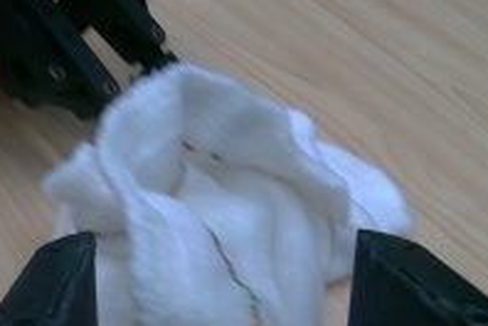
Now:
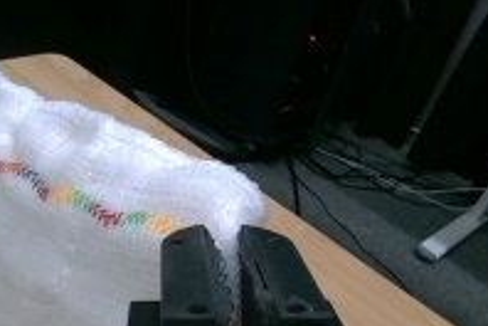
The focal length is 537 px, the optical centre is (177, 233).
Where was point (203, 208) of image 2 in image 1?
moved
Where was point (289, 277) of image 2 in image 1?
on the gripper
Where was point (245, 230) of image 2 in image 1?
on the gripper
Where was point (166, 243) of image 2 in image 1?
on the gripper
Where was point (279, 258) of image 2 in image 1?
on the gripper
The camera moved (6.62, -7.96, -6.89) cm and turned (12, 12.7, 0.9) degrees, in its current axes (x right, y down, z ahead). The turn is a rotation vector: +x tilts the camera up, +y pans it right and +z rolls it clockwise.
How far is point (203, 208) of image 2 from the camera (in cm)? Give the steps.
Same point in image 1: it moved, so can't triangulate
Depth by eye ~ 11.9 cm
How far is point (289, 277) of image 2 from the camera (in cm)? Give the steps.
Same point in image 1: it moves with the camera, so can't triangulate
Depth by eye ~ 8.6 cm
